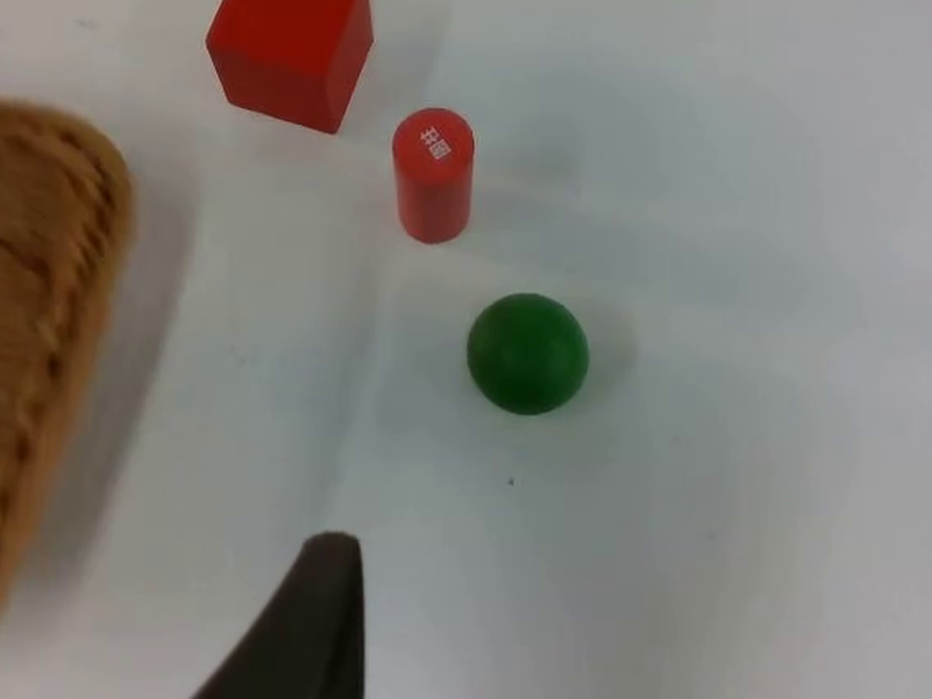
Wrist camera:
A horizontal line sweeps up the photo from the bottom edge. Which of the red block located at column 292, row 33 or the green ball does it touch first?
The green ball
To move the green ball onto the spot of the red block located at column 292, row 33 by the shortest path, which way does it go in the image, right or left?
Left
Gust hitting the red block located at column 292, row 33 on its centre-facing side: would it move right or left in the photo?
Left
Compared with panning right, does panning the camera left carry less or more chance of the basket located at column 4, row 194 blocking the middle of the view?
More
